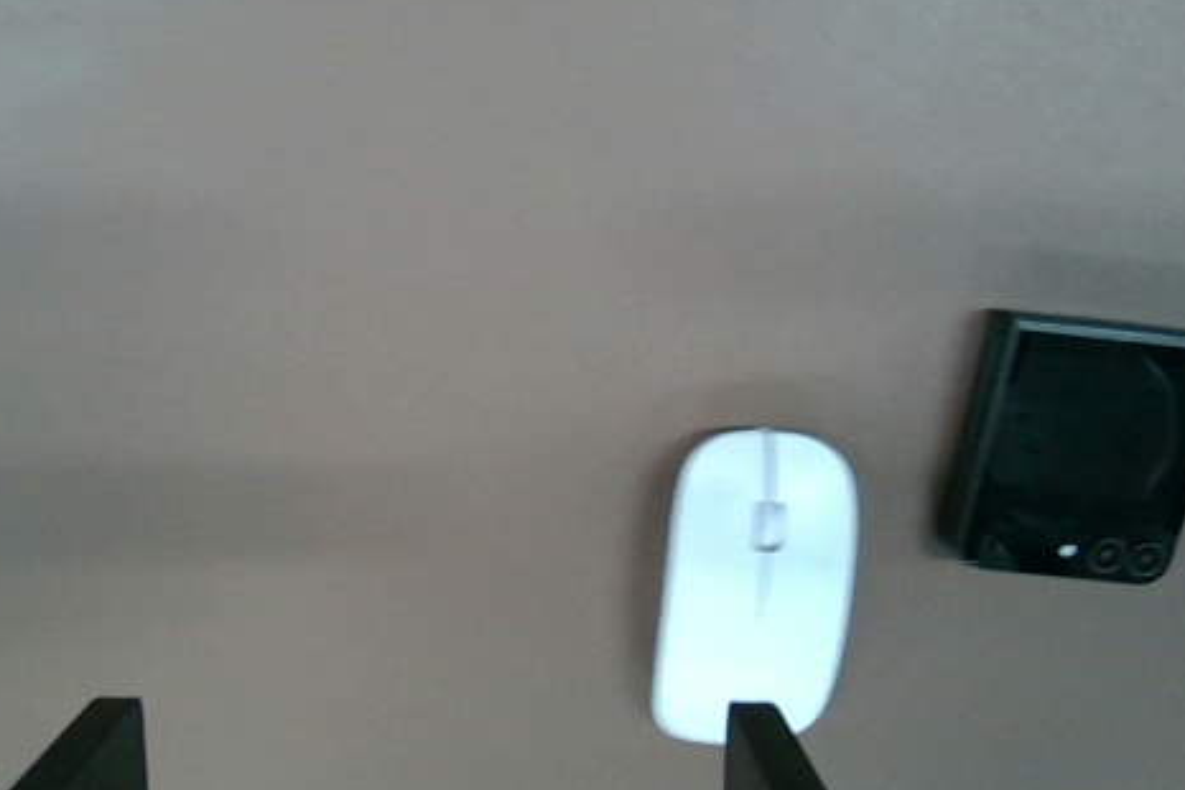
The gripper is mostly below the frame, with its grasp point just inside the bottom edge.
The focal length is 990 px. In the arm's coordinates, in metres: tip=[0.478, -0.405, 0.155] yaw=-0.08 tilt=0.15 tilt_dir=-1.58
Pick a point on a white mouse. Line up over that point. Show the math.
White mouse: at (763, 513)
Going straight down, the gripper lands at: (459, 461)
Offset right in the image ≈ 0.092 m
Offset up in the image ≈ -0.011 m
Image right, in the arm's axes = (cos(yaw), sin(yaw)) = (cos(-0.08), sin(-0.08)) = (0.997, -0.080)
Image up, in the arm's axes = (-sin(yaw), cos(yaw)) = (0.080, 0.997)
Move = offset right × image right + offset up × image up = 0.092 × (0.997, -0.080) + (-0.011) × (0.080, 0.997) = (0.091, -0.018) m
Target = tip + move = (0.478, -0.405) + (0.091, -0.018) = (0.569, -0.423) m
Distance to move = √(0.091² + (-0.018)²) = 0.093 m
Lined up already (within 0.02 m)? 0.093 ≥ 0.02, so no
